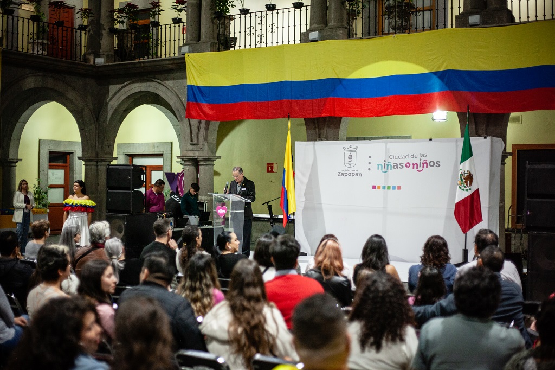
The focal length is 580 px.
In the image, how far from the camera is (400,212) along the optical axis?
847 cm

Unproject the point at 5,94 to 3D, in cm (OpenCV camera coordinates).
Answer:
(-518, -173, 1109)

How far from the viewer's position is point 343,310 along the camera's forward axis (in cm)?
383

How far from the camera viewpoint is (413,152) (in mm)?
8398

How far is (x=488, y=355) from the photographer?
99.4 inches

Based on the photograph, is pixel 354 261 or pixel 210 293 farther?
pixel 354 261

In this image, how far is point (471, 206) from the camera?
767 cm

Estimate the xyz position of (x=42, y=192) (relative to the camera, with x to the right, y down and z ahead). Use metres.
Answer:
(-5.40, 0.18, 13.37)

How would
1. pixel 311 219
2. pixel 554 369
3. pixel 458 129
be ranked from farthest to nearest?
pixel 458 129 → pixel 311 219 → pixel 554 369

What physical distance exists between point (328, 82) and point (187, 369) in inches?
280

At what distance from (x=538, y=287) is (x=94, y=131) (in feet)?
31.3

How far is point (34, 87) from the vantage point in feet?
37.9

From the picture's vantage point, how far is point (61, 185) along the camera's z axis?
15055 millimetres

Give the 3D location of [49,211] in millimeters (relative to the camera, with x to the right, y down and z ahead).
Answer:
(-5615, 646, 14320)

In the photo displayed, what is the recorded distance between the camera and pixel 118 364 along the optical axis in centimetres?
203

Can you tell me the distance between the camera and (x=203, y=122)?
1117cm

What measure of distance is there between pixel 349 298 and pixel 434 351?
166 centimetres

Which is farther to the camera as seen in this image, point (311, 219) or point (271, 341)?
point (311, 219)

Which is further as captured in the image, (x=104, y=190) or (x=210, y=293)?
(x=104, y=190)

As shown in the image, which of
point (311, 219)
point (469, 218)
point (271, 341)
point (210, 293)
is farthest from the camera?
point (311, 219)

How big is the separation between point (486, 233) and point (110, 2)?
1004cm

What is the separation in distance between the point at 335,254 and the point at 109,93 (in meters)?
9.33

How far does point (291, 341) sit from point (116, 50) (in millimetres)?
10943
